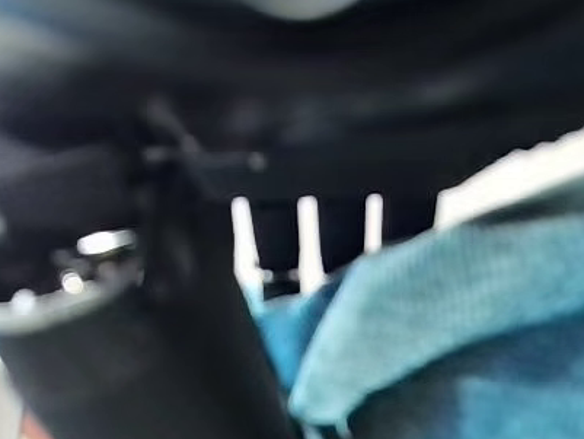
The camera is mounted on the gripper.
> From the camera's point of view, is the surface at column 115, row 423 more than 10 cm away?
no
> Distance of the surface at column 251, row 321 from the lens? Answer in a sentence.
As far as I can tell, the surface at column 251, row 321 is 6.9 cm from the camera.
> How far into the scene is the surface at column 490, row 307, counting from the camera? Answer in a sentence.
As far as I can tell, the surface at column 490, row 307 is 7.6 cm from the camera.
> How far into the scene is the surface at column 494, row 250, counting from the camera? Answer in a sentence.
The z-distance from the camera to the surface at column 494, row 250 is 7.7 cm.
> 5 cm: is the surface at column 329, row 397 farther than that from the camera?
yes
